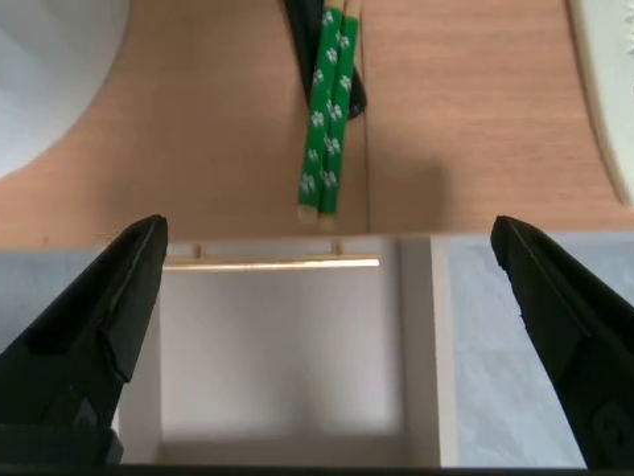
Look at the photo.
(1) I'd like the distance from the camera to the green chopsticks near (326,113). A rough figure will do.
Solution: 0.15 m
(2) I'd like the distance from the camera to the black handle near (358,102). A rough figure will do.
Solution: 0.15 m
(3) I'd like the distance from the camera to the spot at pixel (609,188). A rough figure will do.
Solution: 0.15 m
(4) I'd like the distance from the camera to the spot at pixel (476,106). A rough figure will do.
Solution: 0.15 m
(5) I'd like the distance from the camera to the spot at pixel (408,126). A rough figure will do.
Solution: 0.15 m
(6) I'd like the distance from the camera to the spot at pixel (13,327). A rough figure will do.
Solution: 0.88 m
